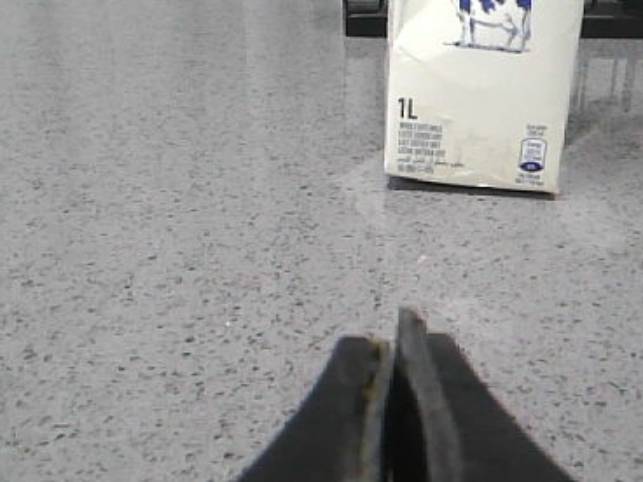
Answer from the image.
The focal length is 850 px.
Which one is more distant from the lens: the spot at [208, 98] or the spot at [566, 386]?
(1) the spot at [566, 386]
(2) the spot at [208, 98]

(2)

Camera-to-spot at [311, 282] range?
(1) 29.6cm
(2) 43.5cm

(1)

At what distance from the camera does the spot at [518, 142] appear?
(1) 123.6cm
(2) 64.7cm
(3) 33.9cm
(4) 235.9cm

(3)

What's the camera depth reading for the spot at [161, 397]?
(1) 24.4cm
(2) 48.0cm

(1)

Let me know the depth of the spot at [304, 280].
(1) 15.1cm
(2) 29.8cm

(2)

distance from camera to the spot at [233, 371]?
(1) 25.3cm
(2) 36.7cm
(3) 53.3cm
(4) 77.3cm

(1)

